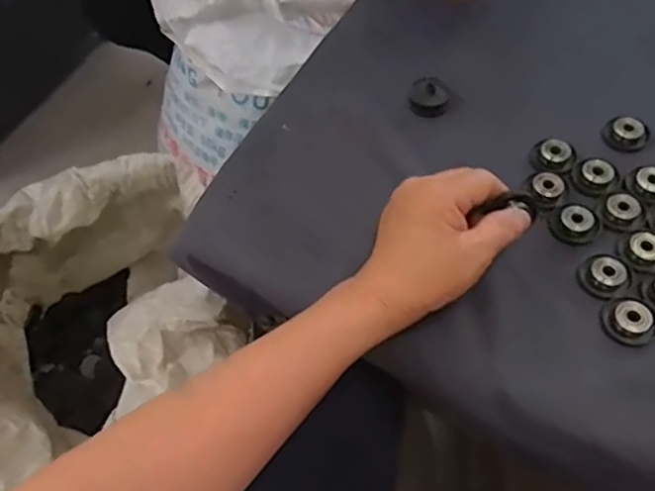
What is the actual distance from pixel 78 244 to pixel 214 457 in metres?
0.61

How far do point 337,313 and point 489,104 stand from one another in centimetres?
27.8

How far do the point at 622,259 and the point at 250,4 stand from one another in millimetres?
493

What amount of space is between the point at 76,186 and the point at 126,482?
1.423 ft

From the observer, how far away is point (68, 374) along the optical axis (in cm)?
89.5

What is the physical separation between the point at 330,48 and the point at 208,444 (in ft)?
1.28

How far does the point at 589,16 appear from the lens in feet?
2.03

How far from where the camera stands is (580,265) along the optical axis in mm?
438

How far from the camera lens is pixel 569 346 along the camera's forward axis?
40.5 centimetres

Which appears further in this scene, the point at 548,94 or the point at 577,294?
the point at 548,94

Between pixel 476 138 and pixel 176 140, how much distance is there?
51.3cm

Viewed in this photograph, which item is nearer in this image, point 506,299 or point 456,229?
point 456,229

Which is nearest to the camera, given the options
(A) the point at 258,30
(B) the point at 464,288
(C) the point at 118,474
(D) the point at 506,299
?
(C) the point at 118,474

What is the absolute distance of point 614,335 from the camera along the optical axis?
40.8cm

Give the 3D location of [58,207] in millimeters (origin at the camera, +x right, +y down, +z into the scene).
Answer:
(-277, -39, 672)

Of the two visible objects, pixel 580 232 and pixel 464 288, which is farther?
pixel 580 232

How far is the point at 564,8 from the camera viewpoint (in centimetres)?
62.1

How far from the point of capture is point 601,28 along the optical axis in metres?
0.61

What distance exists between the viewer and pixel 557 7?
0.62 meters

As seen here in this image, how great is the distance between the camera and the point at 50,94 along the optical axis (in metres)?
1.40

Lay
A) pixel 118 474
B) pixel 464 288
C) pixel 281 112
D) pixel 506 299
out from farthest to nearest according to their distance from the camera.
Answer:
pixel 281 112, pixel 506 299, pixel 464 288, pixel 118 474

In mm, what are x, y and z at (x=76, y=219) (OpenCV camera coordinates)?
(-262, -27, 682)

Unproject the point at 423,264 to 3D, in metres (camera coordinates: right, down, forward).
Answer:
(0.056, 0.011, 0.376)
